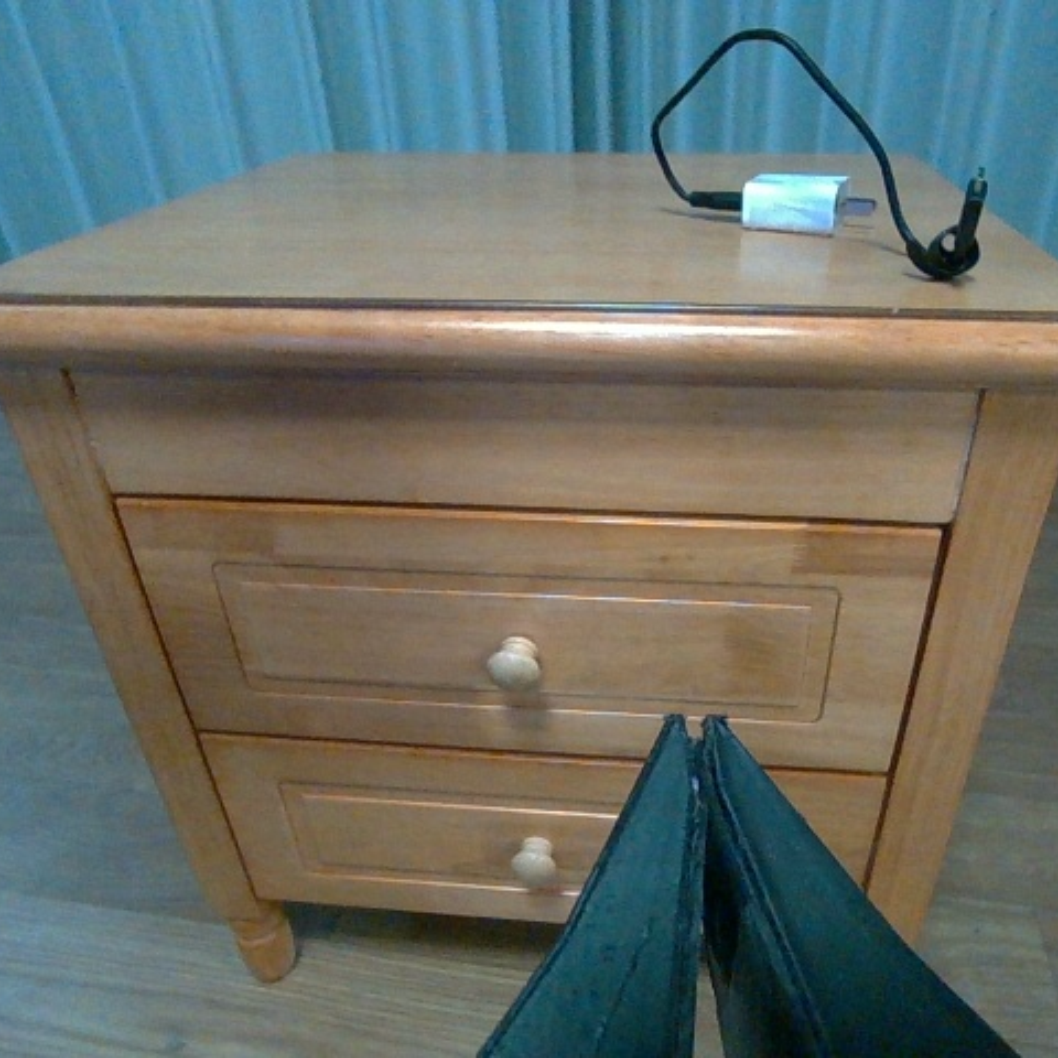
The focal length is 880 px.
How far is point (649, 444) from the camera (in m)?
0.36
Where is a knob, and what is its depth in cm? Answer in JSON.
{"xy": [514, 666], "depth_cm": 40.9}
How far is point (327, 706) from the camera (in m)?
0.46
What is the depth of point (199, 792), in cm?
50.8
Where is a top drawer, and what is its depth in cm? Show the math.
Location: (543, 446)
Endpoints: (92, 434), (964, 458)
Apparent size = √((964 − 92)² + (458 − 434)²) = 872 px
Actual size ≈ 37.5 cm
Distance = focal length × actual size / apparent size = 880 × 37.5 / 872 = 37.8 cm
